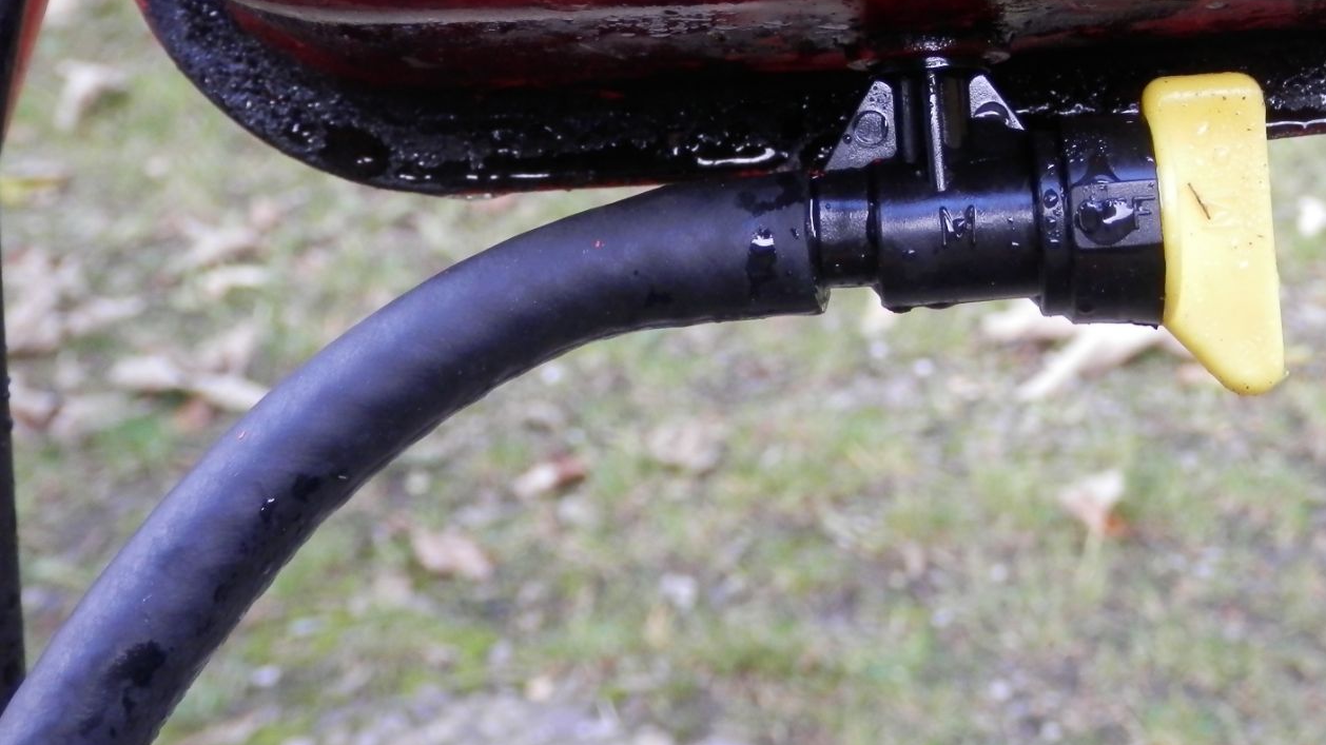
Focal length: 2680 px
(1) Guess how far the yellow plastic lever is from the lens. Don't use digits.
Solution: Twenty-eight centimetres
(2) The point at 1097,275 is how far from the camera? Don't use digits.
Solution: Twenty-eight centimetres
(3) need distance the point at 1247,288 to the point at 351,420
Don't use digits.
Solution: Nine centimetres
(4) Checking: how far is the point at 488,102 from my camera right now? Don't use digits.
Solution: Thirty-one centimetres
